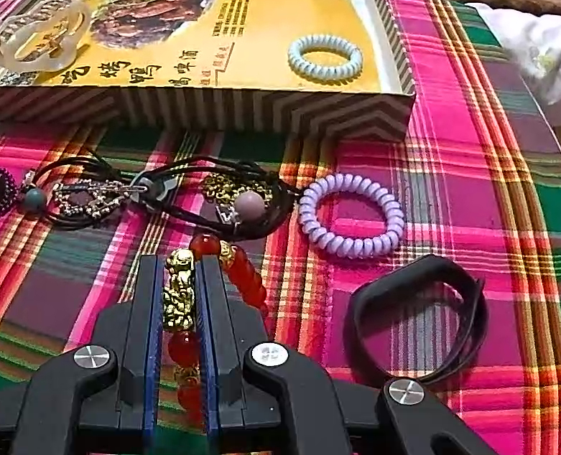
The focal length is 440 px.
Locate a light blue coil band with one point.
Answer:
(325, 57)

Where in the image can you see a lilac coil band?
[350, 217]

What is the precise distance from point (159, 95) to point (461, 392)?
219 millimetres

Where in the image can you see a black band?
[414,324]

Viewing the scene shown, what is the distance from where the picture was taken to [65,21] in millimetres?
282

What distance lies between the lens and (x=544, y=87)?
48.8 cm

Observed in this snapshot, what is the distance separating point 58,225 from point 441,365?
19.8cm

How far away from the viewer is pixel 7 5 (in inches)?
15.57

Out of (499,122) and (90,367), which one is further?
(499,122)

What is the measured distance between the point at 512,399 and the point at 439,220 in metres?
0.101

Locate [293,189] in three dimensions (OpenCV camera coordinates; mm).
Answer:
(7, -20, 229)

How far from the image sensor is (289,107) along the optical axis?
9.49 inches

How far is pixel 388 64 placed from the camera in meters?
0.298

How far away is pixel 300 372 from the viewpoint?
0.080 metres

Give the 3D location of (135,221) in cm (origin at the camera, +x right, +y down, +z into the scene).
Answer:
(-7.4, -0.2, 21.8)

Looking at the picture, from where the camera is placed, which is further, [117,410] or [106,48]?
[106,48]

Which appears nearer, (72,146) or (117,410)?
(117,410)

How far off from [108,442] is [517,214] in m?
0.237

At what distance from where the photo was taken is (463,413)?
0.539 ft

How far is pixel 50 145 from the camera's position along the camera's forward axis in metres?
0.249

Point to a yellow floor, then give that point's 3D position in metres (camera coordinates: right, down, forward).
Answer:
[253, 51], at (-0.017, -0.131, 0.314)
